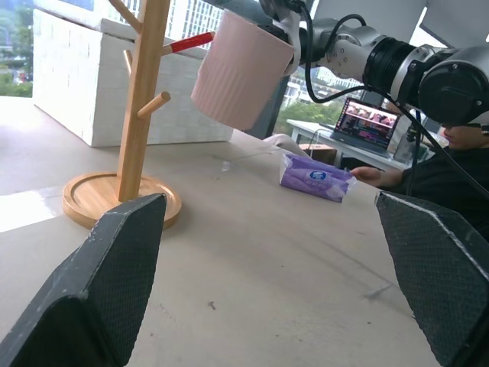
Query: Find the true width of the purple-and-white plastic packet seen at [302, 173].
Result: Just about 63 mm.
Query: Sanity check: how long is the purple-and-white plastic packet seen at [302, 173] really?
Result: around 126 mm
